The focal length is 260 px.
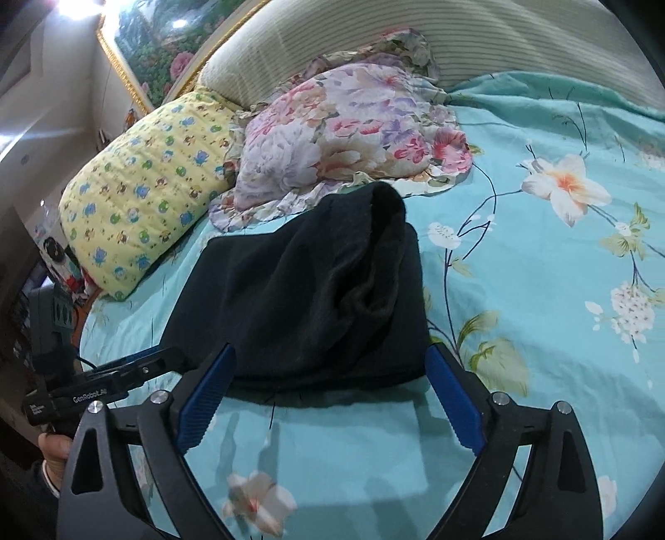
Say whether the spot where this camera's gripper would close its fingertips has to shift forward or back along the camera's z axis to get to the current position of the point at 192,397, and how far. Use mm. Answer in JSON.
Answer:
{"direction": "back", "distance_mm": 58}

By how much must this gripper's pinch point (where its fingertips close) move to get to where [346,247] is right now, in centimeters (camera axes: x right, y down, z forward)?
(0.8, -5.1, 1.2)

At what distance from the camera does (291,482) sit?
0.428 feet

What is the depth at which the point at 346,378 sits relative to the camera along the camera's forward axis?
0.462 feet

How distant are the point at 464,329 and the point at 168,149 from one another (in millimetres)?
623

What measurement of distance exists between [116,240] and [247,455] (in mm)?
483

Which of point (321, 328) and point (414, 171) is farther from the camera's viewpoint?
point (414, 171)

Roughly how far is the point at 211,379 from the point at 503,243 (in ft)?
0.74

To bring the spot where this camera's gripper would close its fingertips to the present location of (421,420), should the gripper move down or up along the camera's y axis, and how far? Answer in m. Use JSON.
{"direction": "down", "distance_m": 0.052}

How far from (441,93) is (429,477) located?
0.45 metres

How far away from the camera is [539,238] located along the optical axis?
6.45 inches

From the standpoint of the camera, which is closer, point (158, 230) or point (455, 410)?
point (455, 410)

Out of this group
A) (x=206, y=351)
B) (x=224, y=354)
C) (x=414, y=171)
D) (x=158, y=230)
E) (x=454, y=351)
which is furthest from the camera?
(x=158, y=230)

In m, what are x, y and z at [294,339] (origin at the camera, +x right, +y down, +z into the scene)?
(-0.022, 0.040, 0.152)

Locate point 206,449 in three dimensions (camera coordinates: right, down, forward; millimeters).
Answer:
(-111, 158, 170)

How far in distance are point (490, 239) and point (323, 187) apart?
0.791 feet

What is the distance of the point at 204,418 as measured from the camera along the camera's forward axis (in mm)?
76

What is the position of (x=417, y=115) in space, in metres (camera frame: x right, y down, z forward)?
(0.117, -0.214, 0.283)

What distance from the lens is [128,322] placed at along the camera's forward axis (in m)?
0.37

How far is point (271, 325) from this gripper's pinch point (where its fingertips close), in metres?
0.05

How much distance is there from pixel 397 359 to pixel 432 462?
7.0 centimetres

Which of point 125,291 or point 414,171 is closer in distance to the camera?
point 414,171

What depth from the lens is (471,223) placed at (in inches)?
8.26

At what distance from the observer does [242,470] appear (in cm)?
14.6

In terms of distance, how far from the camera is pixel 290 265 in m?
0.17

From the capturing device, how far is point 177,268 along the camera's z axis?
0.45m

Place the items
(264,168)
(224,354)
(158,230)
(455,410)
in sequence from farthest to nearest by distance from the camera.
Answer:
(158,230)
(264,168)
(224,354)
(455,410)
